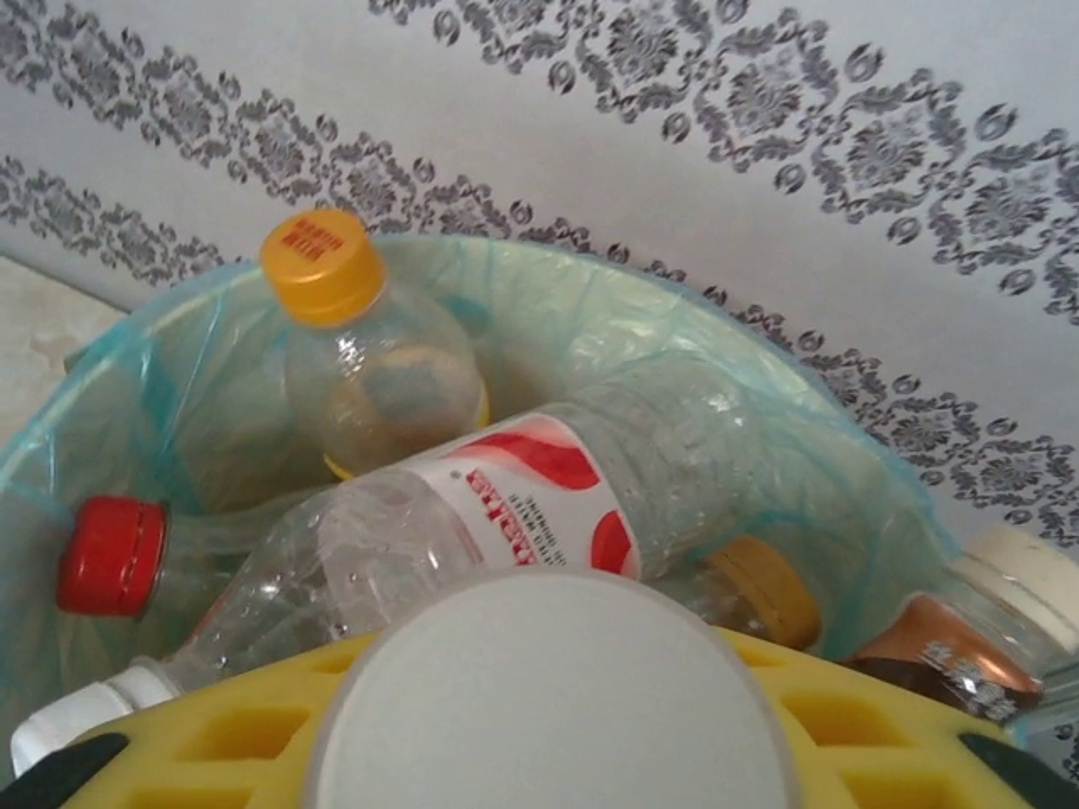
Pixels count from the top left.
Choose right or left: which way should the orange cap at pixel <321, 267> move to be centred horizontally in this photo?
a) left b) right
b)
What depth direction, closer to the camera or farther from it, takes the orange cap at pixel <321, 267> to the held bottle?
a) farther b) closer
b)
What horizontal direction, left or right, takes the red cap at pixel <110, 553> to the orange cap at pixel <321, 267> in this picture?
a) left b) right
b)
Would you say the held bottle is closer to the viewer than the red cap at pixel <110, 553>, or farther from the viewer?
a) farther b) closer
b)
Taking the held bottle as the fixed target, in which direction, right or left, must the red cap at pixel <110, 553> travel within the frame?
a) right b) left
a)
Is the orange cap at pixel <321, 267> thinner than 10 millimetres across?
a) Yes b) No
b)
